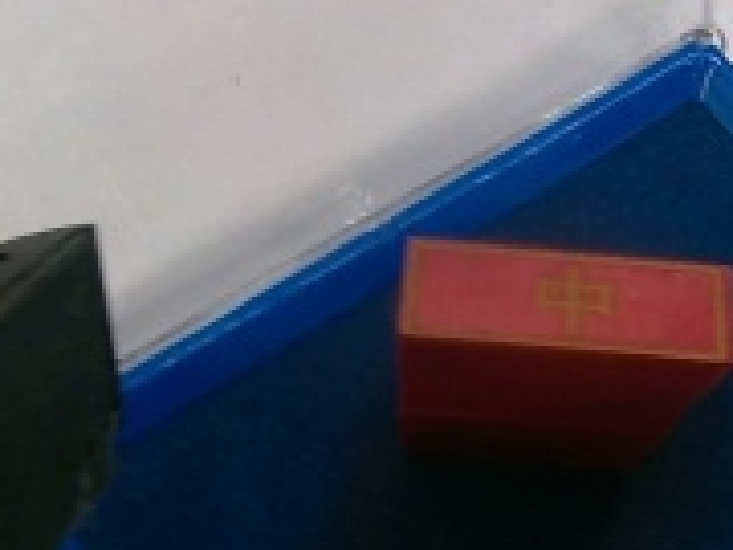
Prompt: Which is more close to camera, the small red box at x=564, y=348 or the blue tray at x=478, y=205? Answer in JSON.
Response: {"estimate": "small red box"}

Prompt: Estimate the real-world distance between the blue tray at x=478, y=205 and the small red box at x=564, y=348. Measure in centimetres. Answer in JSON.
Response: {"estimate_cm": 5.4}

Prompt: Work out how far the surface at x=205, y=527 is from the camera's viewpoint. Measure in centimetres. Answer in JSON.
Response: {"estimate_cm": 11.8}

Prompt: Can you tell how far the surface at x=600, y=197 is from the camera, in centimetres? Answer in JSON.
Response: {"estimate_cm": 13.7}

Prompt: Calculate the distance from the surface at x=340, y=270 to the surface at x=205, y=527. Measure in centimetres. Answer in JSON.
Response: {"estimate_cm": 4.0}

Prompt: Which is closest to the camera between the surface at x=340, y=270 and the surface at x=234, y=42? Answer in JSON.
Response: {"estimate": "surface at x=340, y=270"}

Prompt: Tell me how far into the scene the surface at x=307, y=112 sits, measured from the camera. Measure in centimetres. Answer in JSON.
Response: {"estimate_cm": 16.5}

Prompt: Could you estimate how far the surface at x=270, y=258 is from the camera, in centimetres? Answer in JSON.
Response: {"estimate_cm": 15.2}

